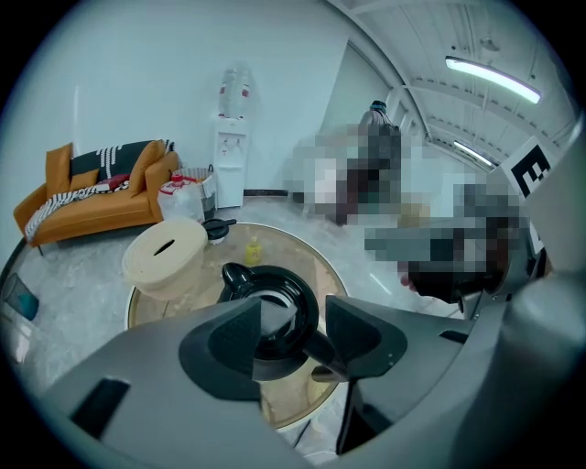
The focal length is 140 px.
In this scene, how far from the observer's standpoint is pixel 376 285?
45.84 inches

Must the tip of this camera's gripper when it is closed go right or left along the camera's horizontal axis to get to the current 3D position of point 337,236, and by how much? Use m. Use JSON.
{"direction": "right", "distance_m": 0.498}

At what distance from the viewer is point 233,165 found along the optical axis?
3.825ft

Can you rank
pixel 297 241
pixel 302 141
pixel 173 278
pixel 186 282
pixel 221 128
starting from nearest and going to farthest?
pixel 173 278 → pixel 186 282 → pixel 297 241 → pixel 221 128 → pixel 302 141

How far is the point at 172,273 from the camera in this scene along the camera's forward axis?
0.21 meters

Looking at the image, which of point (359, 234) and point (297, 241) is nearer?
point (297, 241)

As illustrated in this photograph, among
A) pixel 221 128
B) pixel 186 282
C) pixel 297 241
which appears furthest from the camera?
pixel 221 128

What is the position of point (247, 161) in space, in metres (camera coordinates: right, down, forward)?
(-0.553, -0.802, 1.476)

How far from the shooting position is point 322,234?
1543 mm

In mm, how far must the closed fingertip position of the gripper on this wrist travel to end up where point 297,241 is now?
454

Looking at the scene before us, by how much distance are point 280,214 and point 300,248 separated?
1.11 metres

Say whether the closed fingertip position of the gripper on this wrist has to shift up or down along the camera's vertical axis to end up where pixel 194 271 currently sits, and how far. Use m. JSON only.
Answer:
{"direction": "down", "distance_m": 0.045}

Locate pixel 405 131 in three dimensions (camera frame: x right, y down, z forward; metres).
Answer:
(2.971, -2.669, 2.657)

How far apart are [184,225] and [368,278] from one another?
4.674 ft

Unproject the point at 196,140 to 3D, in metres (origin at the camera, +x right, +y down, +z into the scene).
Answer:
(-0.978, -0.890, 1.058)

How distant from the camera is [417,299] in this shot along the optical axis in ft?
3.72

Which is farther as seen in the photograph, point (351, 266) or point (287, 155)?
point (287, 155)

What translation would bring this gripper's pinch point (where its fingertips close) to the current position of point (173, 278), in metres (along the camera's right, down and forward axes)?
(-0.247, 0.041, 0.103)

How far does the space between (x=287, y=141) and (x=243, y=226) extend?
1.51 metres

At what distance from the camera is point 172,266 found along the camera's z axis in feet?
0.71

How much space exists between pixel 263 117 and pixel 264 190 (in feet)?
2.94

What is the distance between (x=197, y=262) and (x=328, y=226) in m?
1.60

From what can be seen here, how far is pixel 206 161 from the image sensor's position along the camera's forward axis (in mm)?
1240

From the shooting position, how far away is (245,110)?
1013 millimetres

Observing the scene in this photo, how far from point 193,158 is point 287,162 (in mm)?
1137

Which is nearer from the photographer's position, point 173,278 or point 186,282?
point 173,278

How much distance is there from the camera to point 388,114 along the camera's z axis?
6.853 ft
